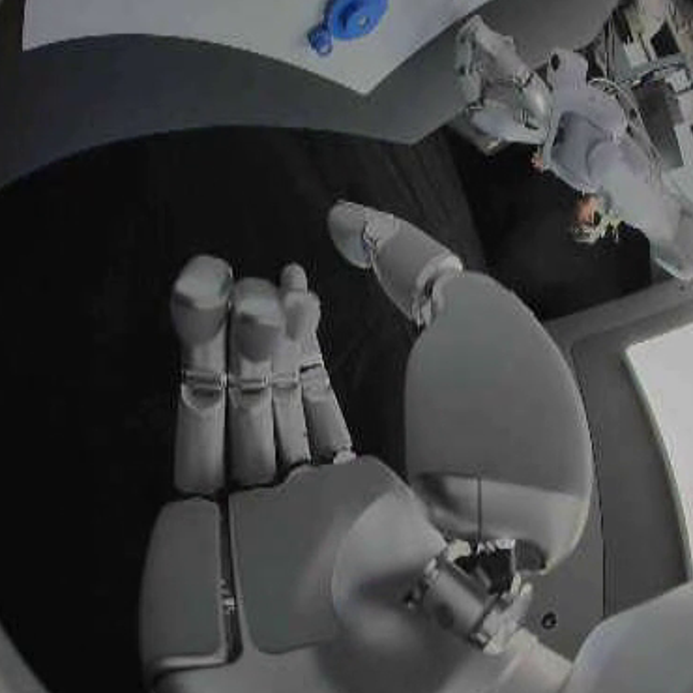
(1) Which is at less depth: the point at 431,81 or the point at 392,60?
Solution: The point at 392,60
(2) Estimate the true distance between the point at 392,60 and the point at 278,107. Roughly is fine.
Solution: 17 cm
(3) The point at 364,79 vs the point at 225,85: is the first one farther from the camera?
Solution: Yep
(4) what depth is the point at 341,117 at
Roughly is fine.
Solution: 36 cm
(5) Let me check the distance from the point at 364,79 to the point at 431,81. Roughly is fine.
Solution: 19 cm
